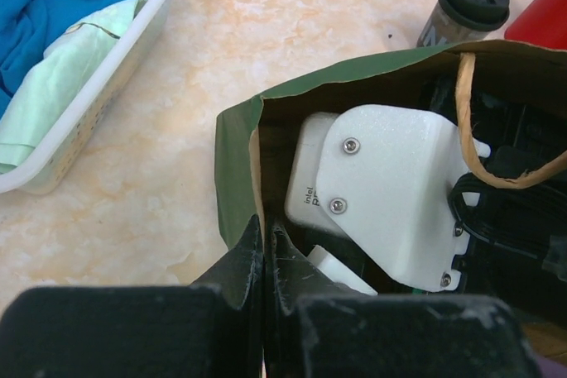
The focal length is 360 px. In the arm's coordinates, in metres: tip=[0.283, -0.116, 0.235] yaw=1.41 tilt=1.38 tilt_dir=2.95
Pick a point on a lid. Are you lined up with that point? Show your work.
Lid: pixel (473, 1)
Going straight down, the gripper lands at: (234, 311)
Offset right in the picture ≈ 0.259 m
Offset up in the picture ≈ 0.332 m
Picture right, in the arm's axes = (cos(yaw), sin(yaw)) = (cos(1.41), sin(1.41)) = (0.160, 0.987)
Picture up, in the arm's axes = (-sin(yaw), cos(yaw)) = (-0.987, 0.160)
Move = offset right · picture right + offset up · picture up = 0.259 · (0.160, 0.987) + 0.332 · (-0.987, 0.160) = (-0.286, 0.309) m
Target = tip + move = (0.283, -0.116) + (-0.286, 0.309) = (-0.003, 0.193) m
Length of the move = √((-0.286)² + 0.309²) = 0.421 m
Lined up (within 0.02 m)? 0.421 ≥ 0.02, so no
